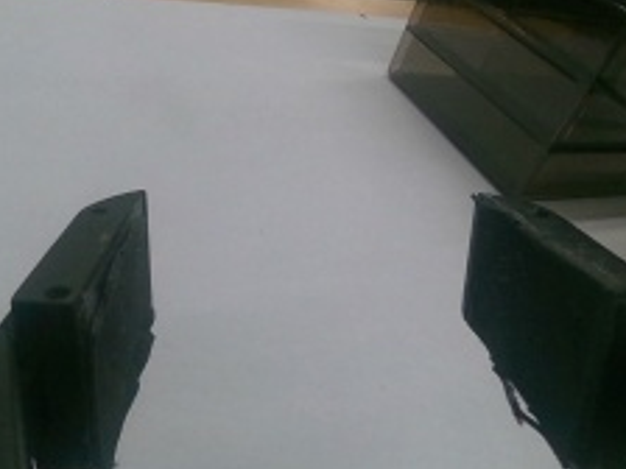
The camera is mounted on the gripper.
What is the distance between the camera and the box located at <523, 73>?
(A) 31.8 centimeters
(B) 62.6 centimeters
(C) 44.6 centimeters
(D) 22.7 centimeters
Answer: (A) 31.8 centimeters
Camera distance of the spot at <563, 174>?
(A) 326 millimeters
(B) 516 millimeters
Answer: (A) 326 millimeters
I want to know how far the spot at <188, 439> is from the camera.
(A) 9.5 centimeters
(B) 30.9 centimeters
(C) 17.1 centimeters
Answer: (C) 17.1 centimeters
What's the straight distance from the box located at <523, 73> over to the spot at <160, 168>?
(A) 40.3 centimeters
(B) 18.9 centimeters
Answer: (B) 18.9 centimeters
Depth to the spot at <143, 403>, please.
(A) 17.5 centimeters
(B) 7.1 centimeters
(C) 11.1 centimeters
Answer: (A) 17.5 centimeters
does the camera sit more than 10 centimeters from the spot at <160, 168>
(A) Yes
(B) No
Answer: (A) Yes
